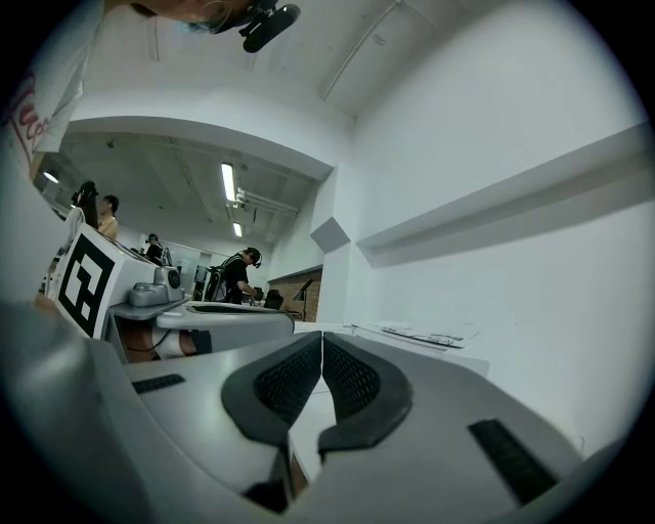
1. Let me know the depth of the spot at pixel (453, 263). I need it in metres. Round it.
I'd say 0.56m.
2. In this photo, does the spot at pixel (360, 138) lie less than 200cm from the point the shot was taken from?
yes
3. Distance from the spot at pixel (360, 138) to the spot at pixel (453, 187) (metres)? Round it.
Approximately 1.17m.
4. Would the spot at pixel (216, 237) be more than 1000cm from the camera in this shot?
no
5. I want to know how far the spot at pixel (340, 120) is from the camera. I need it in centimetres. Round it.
Depth: 136cm.
